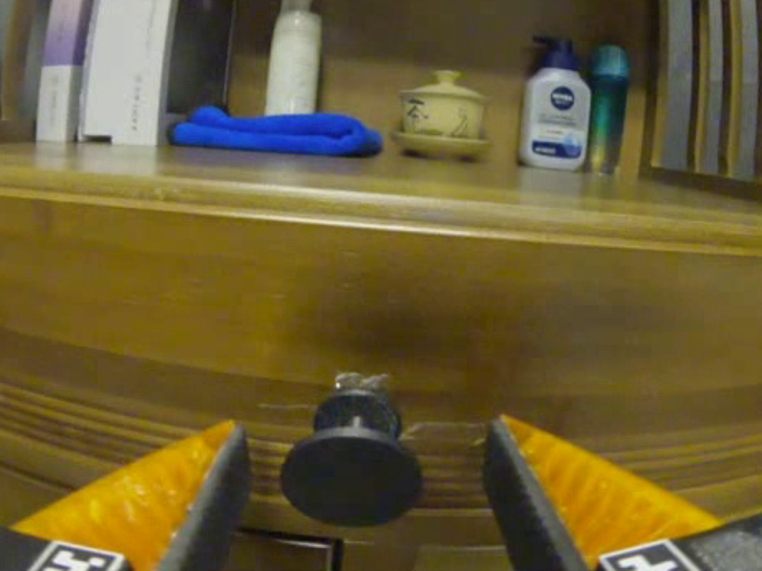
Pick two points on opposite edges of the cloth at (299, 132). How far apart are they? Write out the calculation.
Physical span ≈ 14.3 cm
Edge pixels: (175, 125), (380, 137)
Apparent span = √((380 − 175)² + (137 − 125)²) = 205 px
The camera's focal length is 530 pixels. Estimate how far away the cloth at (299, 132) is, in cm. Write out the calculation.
Depth = focal length × physical span / apparent span = 530 × 14.3 / 205 = 37.0 cm
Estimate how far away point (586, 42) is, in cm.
45.4
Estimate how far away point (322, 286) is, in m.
0.15
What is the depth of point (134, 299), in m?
0.15
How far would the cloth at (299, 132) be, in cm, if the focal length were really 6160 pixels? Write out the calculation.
Depth = focal length × physical span / apparent span = 6160 × 14.3 / 205 = 429.7 cm
